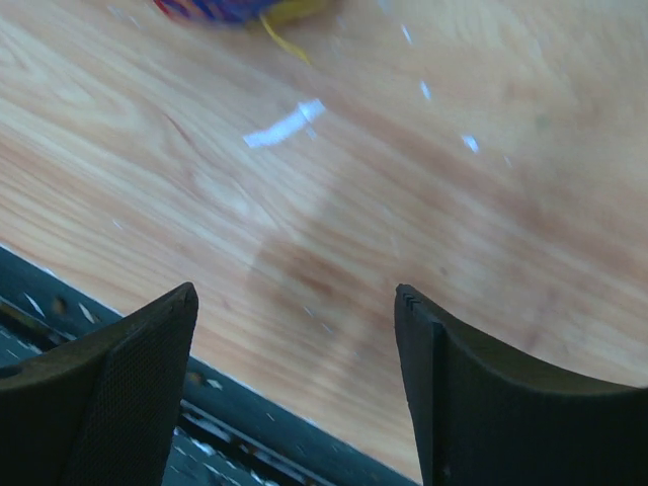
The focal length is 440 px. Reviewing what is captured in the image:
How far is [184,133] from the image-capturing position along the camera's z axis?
177 millimetres

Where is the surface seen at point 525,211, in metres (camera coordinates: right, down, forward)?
(0.077, -0.012, 0.167)

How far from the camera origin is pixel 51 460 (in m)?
0.07

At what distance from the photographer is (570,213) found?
16.5 cm

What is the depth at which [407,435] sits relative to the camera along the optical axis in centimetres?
19.1

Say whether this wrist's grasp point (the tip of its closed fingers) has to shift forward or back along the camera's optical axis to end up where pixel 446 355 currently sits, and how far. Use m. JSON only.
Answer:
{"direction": "back", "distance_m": 0.053}

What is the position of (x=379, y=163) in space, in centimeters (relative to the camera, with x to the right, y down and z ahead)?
(2.1, -3.1, 17.0)

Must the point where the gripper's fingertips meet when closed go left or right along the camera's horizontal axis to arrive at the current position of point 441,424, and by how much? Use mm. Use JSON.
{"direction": "right", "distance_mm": 36}

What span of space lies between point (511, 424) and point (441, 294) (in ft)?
0.37

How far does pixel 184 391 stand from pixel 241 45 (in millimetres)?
159

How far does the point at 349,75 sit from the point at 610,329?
0.465ft

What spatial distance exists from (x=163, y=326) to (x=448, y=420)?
0.07m

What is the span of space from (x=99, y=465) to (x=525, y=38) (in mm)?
179

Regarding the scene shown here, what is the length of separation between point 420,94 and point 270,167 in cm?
6.4

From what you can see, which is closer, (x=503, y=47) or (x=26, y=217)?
(x=503, y=47)

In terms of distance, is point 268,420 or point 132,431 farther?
point 268,420

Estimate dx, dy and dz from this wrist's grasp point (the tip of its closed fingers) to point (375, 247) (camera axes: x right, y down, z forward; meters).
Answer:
(0.030, -0.017, 0.028)

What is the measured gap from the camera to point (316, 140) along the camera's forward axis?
0.17 meters

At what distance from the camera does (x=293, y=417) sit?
20.2cm

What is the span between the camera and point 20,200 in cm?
19.2

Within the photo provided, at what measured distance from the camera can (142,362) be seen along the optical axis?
0.10 metres

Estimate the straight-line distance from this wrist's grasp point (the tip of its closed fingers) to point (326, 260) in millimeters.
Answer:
35

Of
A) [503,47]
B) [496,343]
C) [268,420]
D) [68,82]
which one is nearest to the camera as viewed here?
[496,343]

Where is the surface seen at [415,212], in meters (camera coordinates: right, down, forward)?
(0.036, -0.012, 0.172)

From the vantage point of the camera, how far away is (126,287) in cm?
19.4

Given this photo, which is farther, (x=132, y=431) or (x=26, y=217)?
(x=26, y=217)

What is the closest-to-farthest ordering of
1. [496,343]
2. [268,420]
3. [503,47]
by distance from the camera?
[496,343] < [503,47] < [268,420]
